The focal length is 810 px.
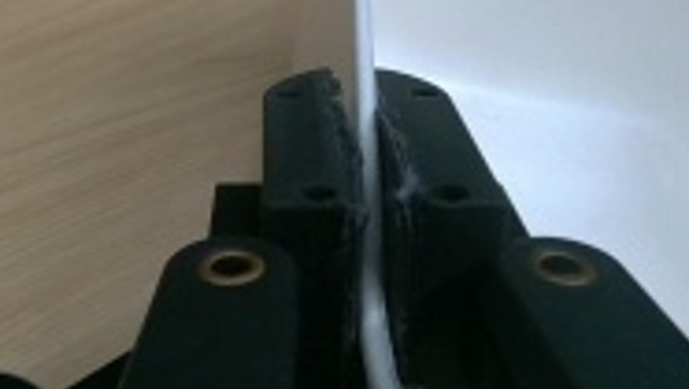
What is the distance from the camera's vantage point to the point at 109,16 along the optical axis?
318 millimetres

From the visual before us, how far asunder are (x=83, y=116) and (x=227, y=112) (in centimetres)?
5.3

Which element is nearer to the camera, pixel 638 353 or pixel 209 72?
pixel 638 353

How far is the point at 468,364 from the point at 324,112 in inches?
1.30

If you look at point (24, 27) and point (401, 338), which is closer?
point (401, 338)

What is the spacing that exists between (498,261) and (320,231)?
17mm

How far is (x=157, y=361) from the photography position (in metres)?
0.06

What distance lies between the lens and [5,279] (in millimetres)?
232

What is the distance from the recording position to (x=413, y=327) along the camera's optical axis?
0.08 metres

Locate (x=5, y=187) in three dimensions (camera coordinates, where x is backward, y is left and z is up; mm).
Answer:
(-253, 110, 2)

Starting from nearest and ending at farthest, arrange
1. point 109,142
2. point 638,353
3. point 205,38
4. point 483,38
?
1. point 638,353
2. point 109,142
3. point 483,38
4. point 205,38

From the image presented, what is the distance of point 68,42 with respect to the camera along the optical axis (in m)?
0.30

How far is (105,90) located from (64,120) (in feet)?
0.07

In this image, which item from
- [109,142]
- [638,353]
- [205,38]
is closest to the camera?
[638,353]

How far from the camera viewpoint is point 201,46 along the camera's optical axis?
318mm

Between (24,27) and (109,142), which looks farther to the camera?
(24,27)

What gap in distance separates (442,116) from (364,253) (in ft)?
0.06

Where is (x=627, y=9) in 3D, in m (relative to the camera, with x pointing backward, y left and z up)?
(-0.291, -0.100, 0.066)

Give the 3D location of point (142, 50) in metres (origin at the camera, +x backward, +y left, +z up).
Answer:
(-0.309, 0.080, 0.057)

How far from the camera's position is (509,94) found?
1.014 ft

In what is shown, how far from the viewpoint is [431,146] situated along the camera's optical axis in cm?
8.8

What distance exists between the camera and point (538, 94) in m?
0.31

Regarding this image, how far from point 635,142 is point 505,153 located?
0.170ft
